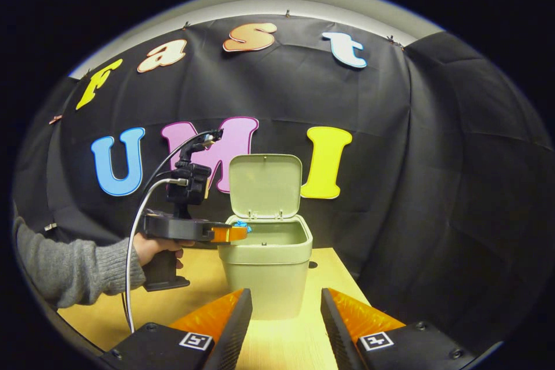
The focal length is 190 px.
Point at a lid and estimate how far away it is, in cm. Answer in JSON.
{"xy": [264, 173], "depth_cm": 46.8}
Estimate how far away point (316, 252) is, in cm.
80.6
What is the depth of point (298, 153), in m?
0.592
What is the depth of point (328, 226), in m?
0.765
